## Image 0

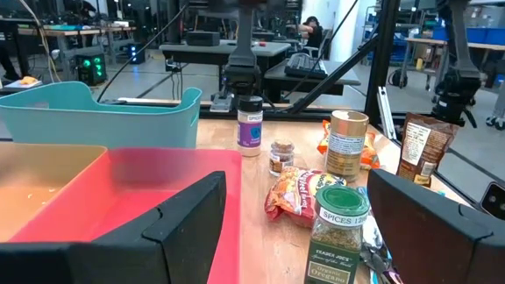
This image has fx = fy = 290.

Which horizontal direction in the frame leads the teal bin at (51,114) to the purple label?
Right

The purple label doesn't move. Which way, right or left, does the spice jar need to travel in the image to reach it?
Left

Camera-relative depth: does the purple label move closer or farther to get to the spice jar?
Closer

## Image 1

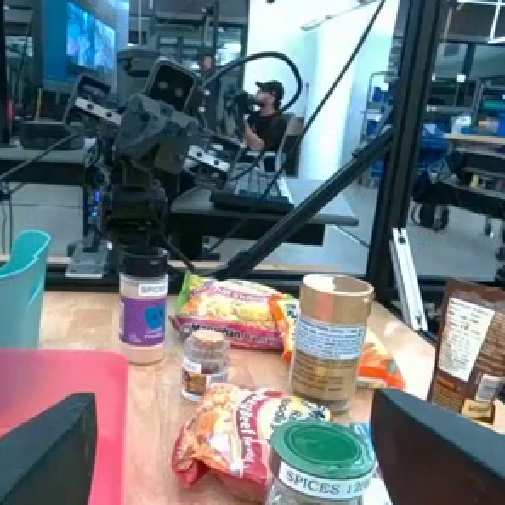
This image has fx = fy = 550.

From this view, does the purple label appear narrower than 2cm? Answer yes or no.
No

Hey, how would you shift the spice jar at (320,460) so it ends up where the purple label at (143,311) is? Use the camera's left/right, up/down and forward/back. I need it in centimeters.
9cm to the left / 6cm up / 31cm forward

